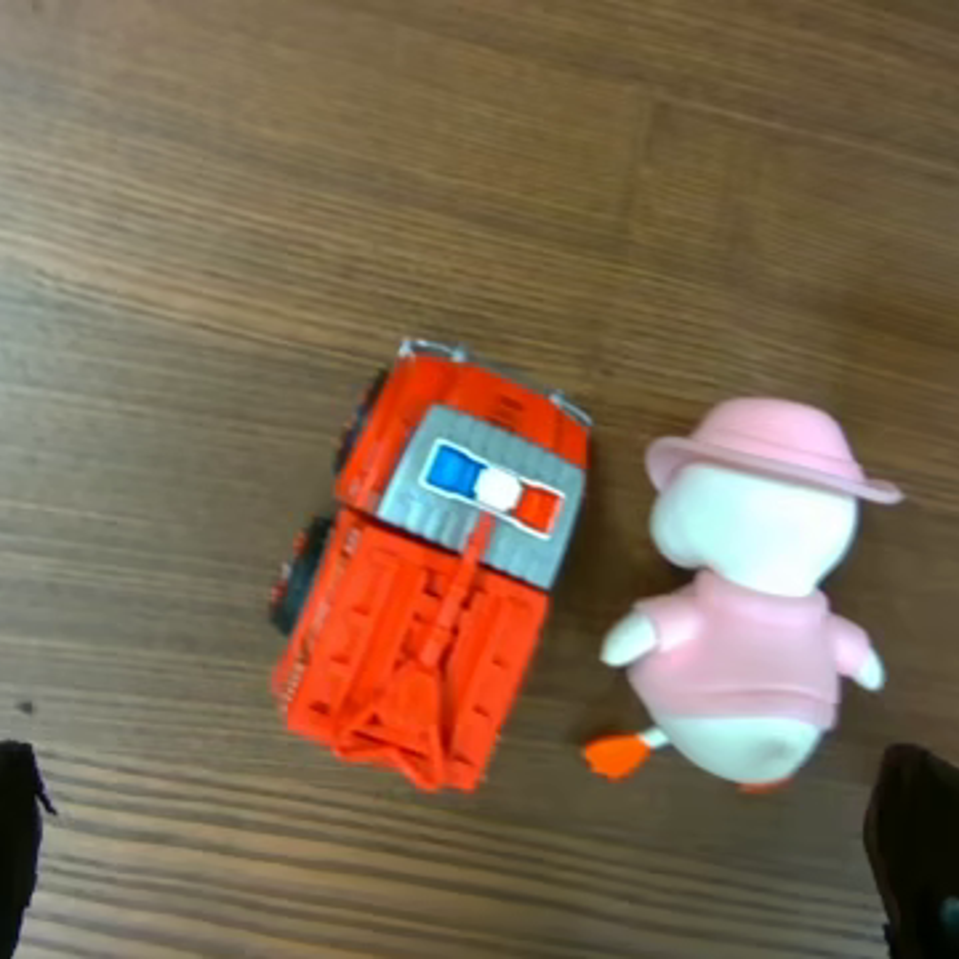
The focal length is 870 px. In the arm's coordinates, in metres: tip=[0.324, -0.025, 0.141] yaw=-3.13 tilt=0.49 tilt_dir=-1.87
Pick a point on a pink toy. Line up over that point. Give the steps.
Pink toy: at (733, 648)
Going straight down, the gripper lands at: (387, 645)
Error right in the image ≈ 0.091 m
Error up in the image ≈ -0.007 m
Image right, in the arm's axes = (cos(yaw), sin(yaw)) = (cos(-3.13), sin(-3.13)) = (-1.000, -0.012)
Image up, in the arm's axes = (-sin(yaw), cos(yaw)) = (0.012, -1.000)
Move = error right × image right + error up × image up = 0.091 × (-1.000, -0.012) + (-0.007) × (0.012, -1.000) = (-0.091, 0.006) m
Goal = tip + move = (0.324, -0.025) + (-0.091, 0.006) = (0.233, -0.019) m
Distance to move = √((-0.091)² + 0.006²) = 0.091 m
Lined up to begin with (within 0.02 m)? 0.091 ≥ 0.02, so no
